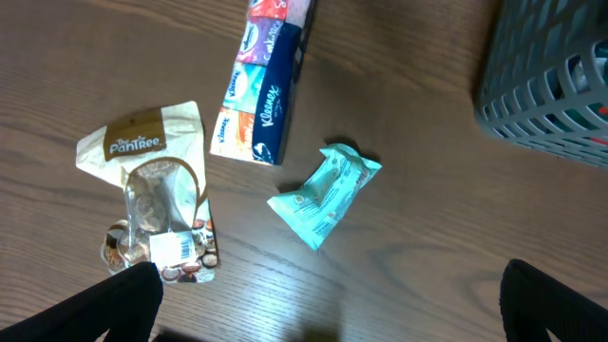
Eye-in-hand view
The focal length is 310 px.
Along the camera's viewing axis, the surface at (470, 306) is 376 millimetres out.
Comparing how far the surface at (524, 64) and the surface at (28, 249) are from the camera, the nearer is the surface at (524, 64).
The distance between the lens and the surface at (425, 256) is 380 millimetres.
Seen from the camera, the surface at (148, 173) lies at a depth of 364 millimetres.
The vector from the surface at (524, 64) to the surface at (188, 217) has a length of 384 millimetres.
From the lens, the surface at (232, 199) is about 393 millimetres away.
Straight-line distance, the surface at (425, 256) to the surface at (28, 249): 515 millimetres.
